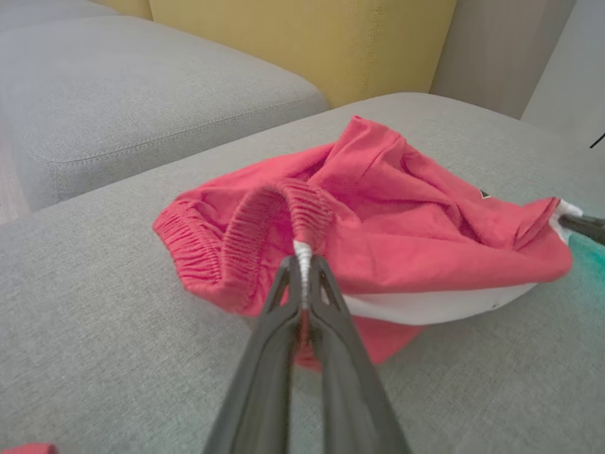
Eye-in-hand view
The yellow backrest near (303,38) and the point at (376,75) are 19 cm apart.
Looking through the camera, the point at (178,22) is about 109 cm away.
When the point at (107,344) and the yellow backrest near (303,38) are compared by camera distance, the farther is the yellow backrest near (303,38).
The direct distance between the point at (556,146) and the point at (178,22) works out to 119 cm.
The camera sees the point at (548,302) at a depth of 22 cm.
The point at (11,383) and the point at (556,146) differ in depth, and the closer of them is the point at (11,383).
The straight-line distance between the point at (548,302) and the point at (107,344) is 29 cm.
The 3D distance between the point at (157,309) and the point at (11,383) comes to 8 cm.
